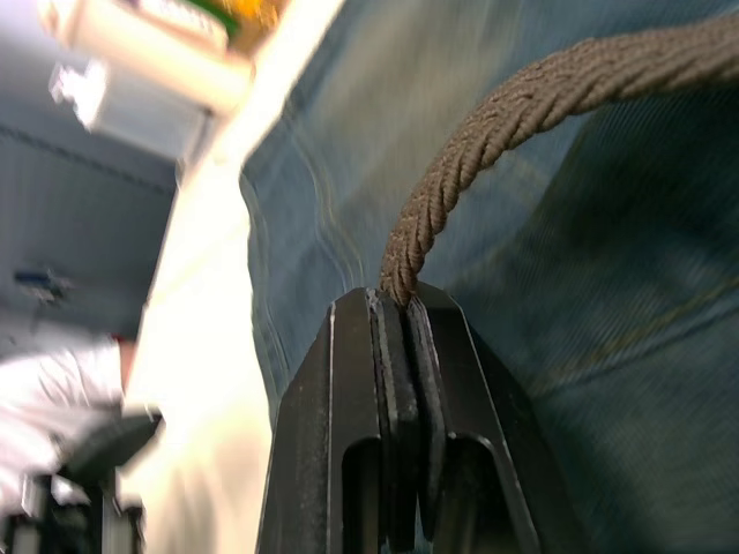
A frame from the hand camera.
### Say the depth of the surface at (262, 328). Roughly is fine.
26cm

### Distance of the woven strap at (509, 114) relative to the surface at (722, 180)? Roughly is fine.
5cm

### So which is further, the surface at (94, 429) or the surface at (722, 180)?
The surface at (94, 429)

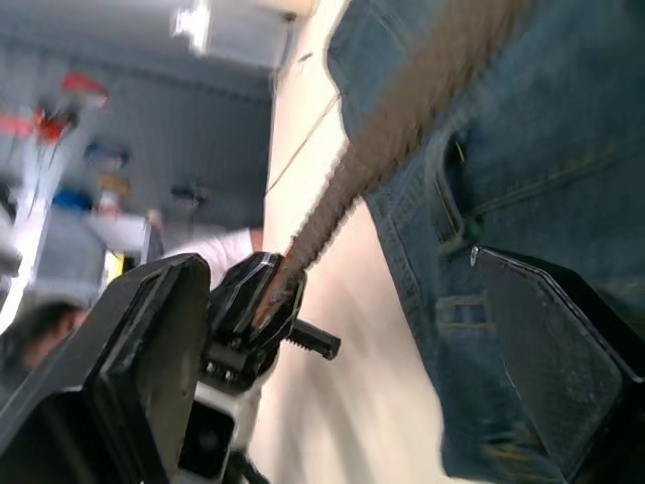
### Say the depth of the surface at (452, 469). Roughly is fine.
16cm

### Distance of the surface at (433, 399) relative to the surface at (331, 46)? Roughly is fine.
33cm

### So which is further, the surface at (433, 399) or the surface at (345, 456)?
The surface at (345, 456)

